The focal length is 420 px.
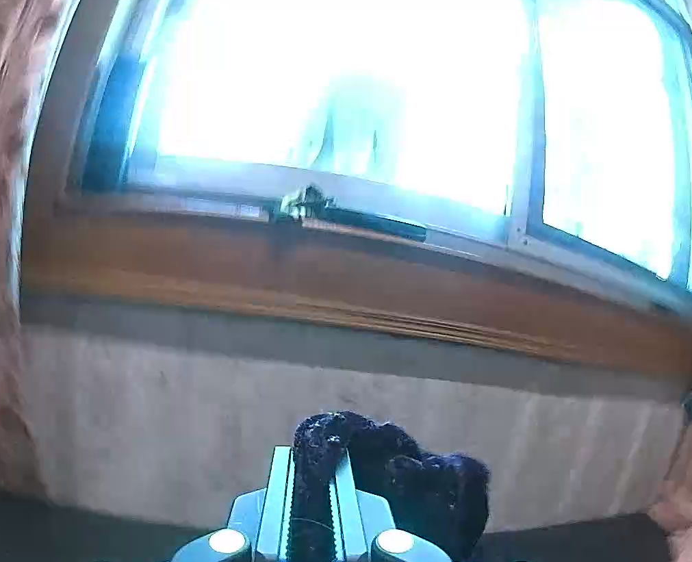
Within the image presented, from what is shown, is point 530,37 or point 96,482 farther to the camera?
point 530,37

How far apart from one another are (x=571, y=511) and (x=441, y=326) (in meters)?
0.522

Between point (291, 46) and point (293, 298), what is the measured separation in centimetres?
41.7

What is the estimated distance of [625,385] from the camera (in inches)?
27.89

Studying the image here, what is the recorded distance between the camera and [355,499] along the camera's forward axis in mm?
94

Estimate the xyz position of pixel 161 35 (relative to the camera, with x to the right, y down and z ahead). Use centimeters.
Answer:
(-27.9, -40.9, 55.1)

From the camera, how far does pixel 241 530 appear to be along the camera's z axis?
0.259 ft

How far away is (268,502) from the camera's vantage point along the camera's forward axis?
8.9cm

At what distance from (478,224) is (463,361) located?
0.214 meters

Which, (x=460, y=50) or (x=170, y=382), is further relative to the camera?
(x=460, y=50)

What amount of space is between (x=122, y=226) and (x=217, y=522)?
0.433 m

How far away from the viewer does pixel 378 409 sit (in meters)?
0.575

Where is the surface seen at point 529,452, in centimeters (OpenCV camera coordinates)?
(33.0, 28.8, 64.8)

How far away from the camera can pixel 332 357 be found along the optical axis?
55.7cm

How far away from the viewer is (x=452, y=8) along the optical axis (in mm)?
673

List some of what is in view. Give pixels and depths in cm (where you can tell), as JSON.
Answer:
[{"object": "dark garment", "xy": [387, 470]}, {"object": "bright window", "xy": [353, 46]}, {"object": "dark cushion", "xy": [59, 525], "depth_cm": 36.5}]

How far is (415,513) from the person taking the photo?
118 mm

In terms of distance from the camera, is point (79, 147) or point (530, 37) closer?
point (79, 147)
